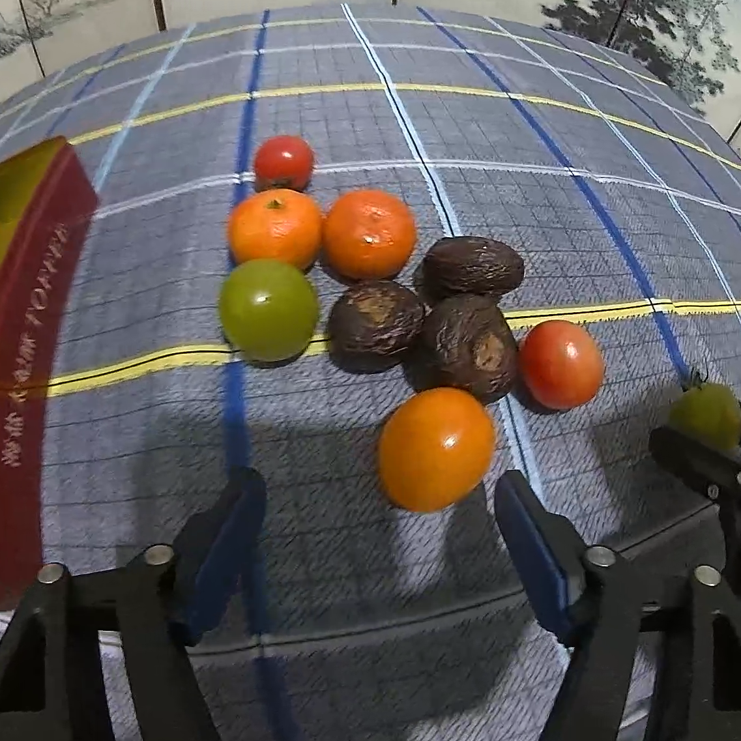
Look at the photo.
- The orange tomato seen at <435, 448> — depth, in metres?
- 0.110 metres
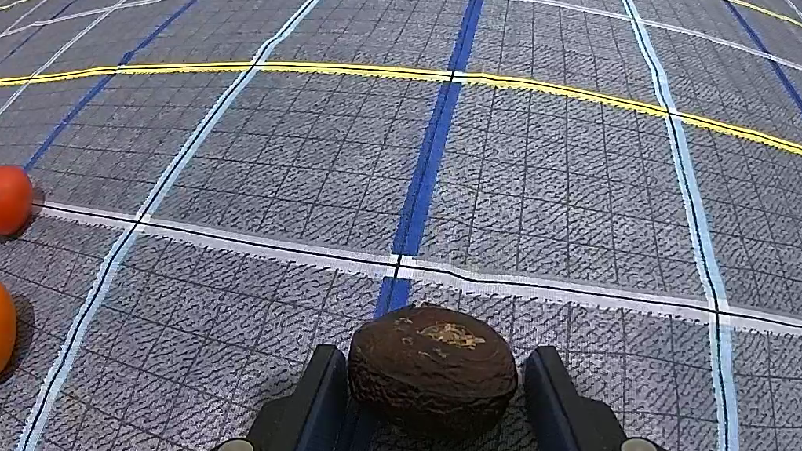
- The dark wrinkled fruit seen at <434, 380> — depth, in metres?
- 0.100 metres
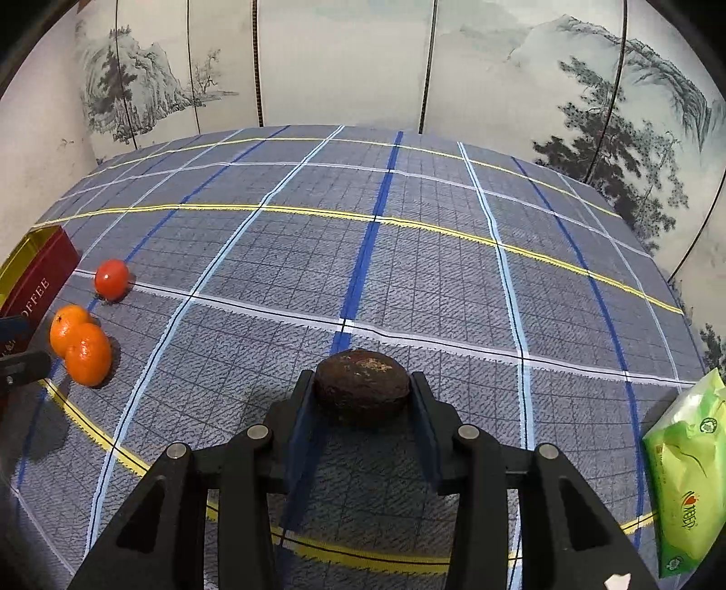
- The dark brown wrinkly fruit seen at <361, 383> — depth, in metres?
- 0.101 metres
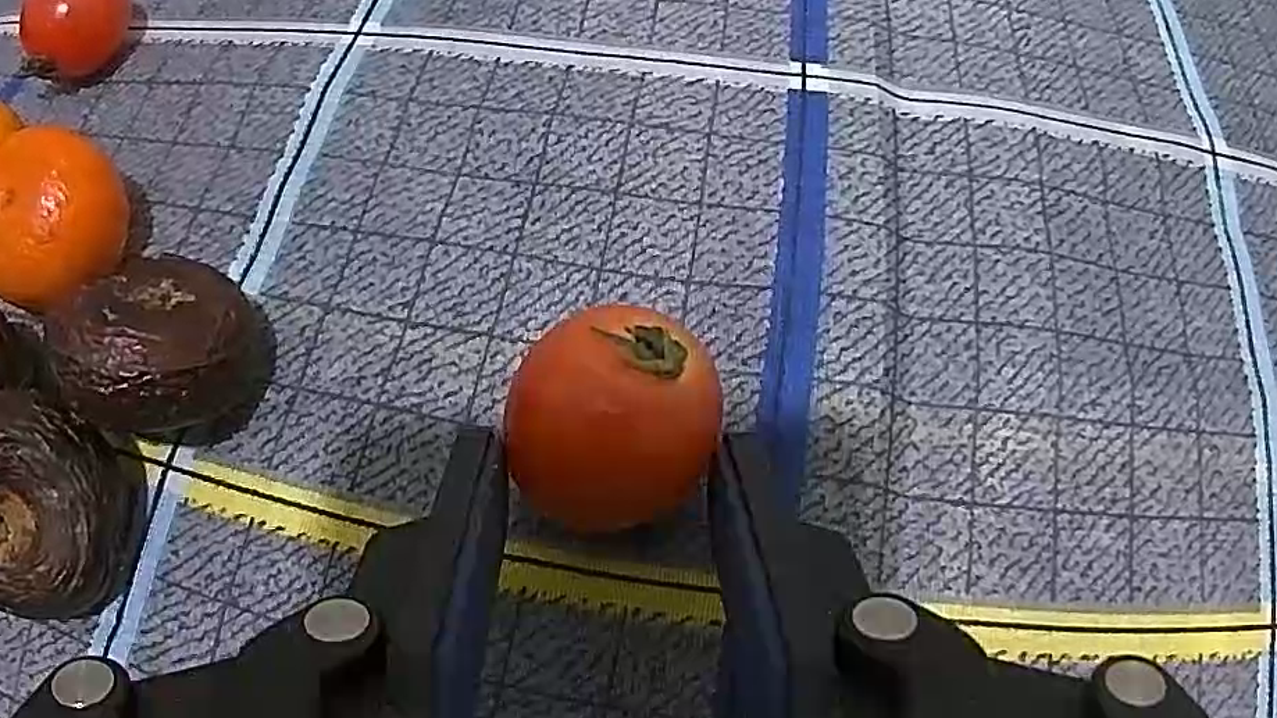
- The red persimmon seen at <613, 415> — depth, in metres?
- 0.107 metres
